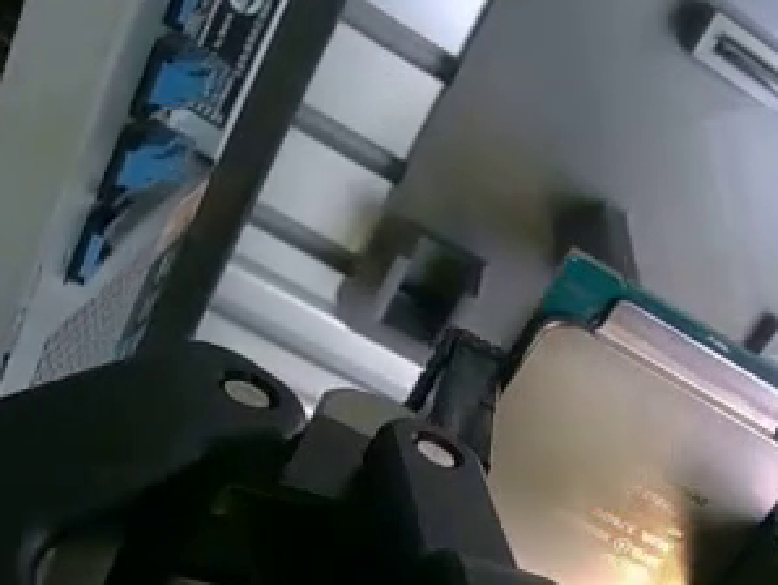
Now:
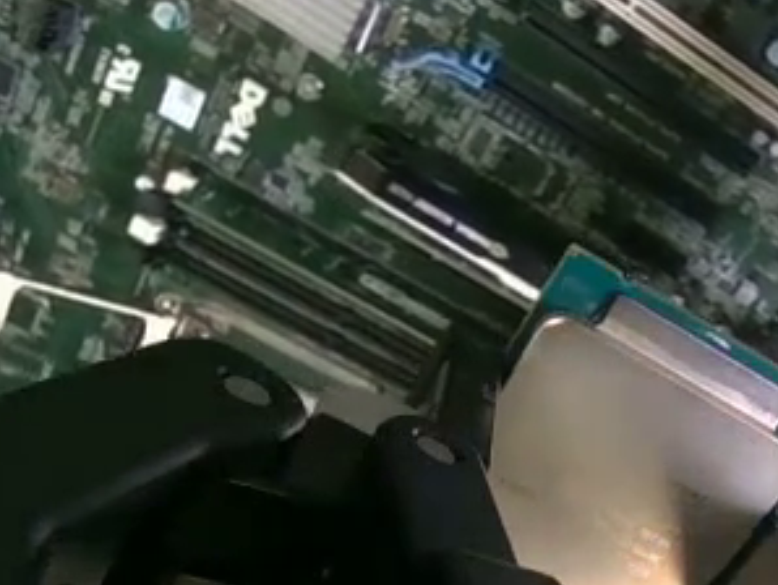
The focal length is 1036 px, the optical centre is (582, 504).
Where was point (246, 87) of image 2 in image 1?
out of view
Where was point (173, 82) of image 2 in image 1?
out of view
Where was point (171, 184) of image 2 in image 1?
out of view
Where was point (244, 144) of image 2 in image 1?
out of view
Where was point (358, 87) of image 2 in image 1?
out of view
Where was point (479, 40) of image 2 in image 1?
out of view
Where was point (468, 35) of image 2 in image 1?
out of view
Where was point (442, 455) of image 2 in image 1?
on the gripper
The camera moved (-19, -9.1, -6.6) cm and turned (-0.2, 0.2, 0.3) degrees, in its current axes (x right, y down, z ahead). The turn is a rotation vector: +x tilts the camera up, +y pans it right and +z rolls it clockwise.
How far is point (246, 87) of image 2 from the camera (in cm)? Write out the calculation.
Same point in image 1: out of view, so can't triangulate
Estimated depth ≈ 33.2 cm
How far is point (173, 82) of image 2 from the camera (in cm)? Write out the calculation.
Same point in image 1: out of view, so can't triangulate
Estimated depth ≈ 33.0 cm
